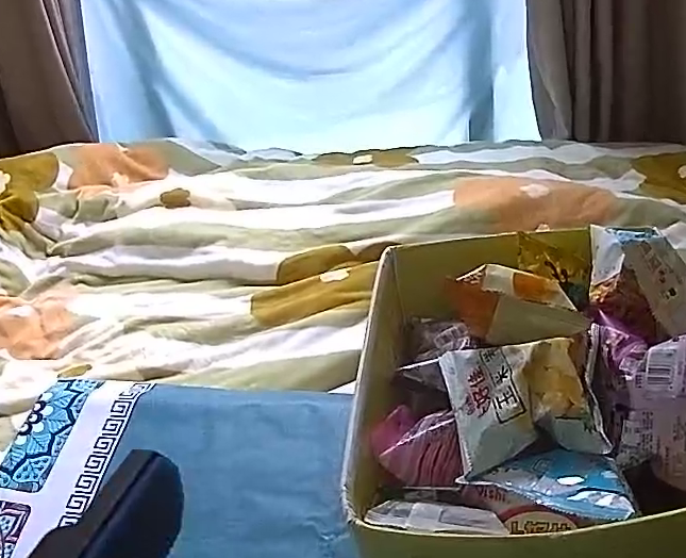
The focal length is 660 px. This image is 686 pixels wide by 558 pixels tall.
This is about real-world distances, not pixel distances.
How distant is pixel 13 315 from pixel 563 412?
104.4 cm

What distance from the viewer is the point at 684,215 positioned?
105.6 cm

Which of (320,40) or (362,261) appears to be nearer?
(362,261)

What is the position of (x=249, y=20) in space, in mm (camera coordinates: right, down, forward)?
(-259, -660, 1591)

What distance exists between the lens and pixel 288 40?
160.5 centimetres

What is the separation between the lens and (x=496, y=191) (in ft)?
3.798

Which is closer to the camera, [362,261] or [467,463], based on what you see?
[467,463]

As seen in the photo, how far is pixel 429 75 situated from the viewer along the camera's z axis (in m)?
1.616

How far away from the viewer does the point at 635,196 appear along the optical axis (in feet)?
3.612

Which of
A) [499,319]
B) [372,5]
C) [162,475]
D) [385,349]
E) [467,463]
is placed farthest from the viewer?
[372,5]

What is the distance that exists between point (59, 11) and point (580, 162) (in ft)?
4.384

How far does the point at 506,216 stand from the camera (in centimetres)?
111.3

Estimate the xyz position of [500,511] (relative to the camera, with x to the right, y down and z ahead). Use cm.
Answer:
(8.8, 13.5, 35.4)

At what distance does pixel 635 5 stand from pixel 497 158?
0.501 metres

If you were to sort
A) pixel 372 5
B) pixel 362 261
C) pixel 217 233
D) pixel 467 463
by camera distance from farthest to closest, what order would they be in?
pixel 372 5
pixel 217 233
pixel 362 261
pixel 467 463

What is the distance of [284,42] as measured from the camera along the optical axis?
1609mm

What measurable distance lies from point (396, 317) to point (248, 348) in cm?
45.2

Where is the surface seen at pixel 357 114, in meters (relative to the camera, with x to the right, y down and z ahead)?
(0.033, -0.429, 1.678)

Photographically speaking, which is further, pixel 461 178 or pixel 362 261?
pixel 461 178

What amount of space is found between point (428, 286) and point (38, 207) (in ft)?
3.555

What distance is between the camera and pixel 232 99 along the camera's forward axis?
1.702m

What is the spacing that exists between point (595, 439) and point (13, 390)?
911mm

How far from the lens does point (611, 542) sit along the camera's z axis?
30.9cm
